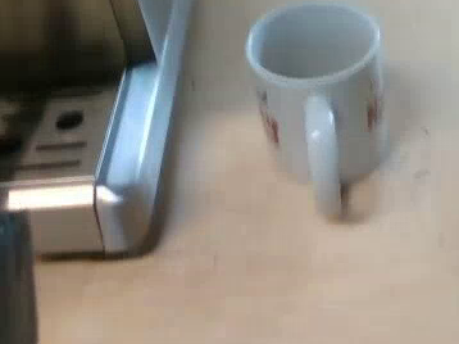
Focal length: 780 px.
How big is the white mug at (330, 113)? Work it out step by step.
Real span ≈ 12.2 cm
Edge pixels: (302, 5), (350, 188)
Span in the image = sqrt((350 - 302)^2 + (188 - 5)^2) = 189 px
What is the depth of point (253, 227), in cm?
49.2
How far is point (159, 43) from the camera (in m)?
0.563
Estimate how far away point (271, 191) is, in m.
0.511
